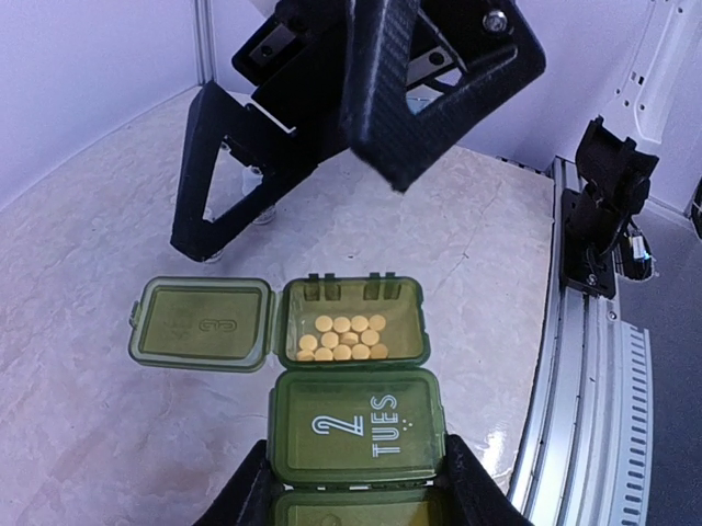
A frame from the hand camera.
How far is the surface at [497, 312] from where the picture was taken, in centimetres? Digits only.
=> 34.4
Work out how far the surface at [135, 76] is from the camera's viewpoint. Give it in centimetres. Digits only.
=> 59.4
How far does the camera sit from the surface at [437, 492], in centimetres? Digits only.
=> 7.5
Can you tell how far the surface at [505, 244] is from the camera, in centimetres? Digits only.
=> 41.3
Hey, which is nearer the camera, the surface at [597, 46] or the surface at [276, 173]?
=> surface at [276, 173]
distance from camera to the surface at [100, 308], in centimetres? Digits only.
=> 31.5
